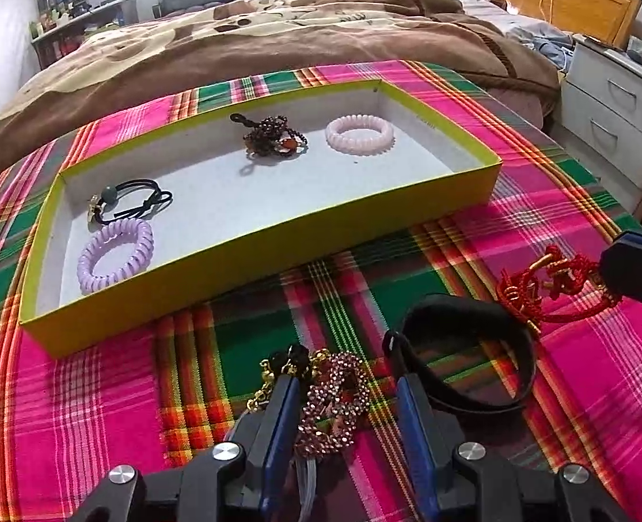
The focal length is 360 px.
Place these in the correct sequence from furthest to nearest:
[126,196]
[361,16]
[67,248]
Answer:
[361,16]
[126,196]
[67,248]

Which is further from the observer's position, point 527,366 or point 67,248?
point 67,248

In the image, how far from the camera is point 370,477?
11.0cm

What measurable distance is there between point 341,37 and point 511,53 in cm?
48.2

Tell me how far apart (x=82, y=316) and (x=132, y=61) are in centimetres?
83.9

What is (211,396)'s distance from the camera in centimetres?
13.4

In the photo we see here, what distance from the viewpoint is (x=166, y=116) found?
0.321 metres

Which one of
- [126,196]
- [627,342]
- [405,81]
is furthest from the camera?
[405,81]

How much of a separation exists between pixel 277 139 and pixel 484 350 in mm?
194

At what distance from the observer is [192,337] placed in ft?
0.503

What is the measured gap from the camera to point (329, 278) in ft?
0.570

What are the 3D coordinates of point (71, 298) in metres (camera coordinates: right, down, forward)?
(-0.147, 0.018, 0.169)

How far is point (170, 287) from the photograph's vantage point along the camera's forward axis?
0.148 metres

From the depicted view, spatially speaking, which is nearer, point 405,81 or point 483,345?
point 483,345

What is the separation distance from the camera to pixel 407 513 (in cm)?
10.0

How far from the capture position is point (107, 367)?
142 mm

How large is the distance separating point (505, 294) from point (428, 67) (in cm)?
38.7

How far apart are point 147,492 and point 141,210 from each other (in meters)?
0.184

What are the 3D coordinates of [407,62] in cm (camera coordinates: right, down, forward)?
(10.9, -26.8, 41.0)

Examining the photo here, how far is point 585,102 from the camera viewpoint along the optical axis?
0.732 metres

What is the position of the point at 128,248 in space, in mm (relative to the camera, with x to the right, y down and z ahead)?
(-117, -10, 192)

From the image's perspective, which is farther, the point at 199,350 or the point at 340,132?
the point at 340,132

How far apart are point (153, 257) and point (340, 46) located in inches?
28.19
